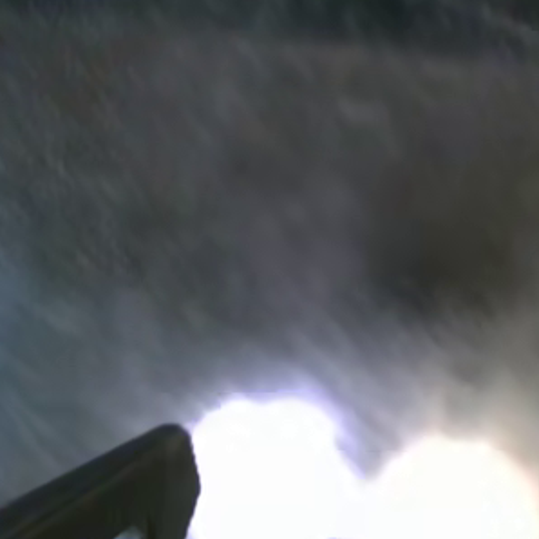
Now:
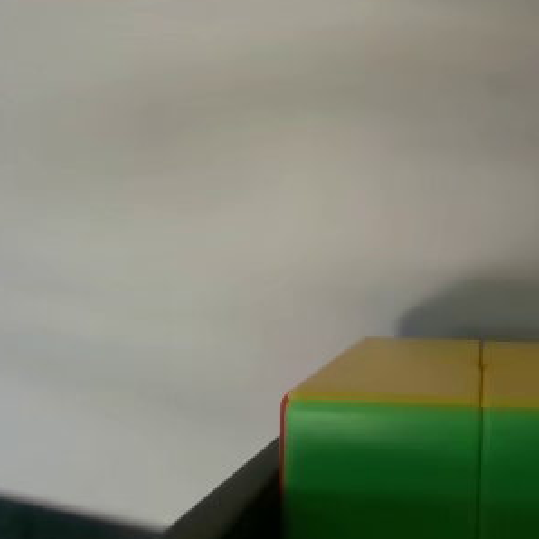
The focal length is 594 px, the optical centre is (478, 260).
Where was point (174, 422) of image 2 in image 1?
out of view
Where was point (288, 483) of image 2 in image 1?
on the gripper
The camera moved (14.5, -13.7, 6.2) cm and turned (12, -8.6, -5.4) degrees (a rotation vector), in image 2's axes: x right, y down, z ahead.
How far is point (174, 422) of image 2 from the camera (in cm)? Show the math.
Same point in image 1: out of view, so can't triangulate
Depth by eye: about 13.7 cm
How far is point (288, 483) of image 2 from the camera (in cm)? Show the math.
Same point in image 1: it moves with the camera, so can't triangulate
Depth by eye: about 8.2 cm
